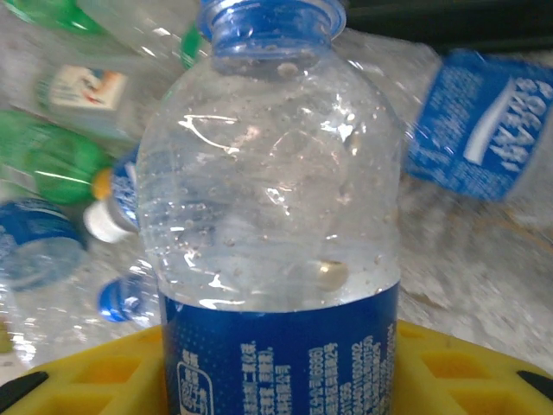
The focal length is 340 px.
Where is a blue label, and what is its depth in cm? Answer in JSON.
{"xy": [482, 123], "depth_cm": 13.6}
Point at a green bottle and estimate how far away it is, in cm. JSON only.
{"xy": [47, 159], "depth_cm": 25.4}
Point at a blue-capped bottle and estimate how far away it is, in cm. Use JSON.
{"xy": [268, 166], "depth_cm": 5.5}
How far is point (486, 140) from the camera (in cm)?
13.6
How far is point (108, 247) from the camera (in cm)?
28.1
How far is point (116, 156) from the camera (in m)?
0.276
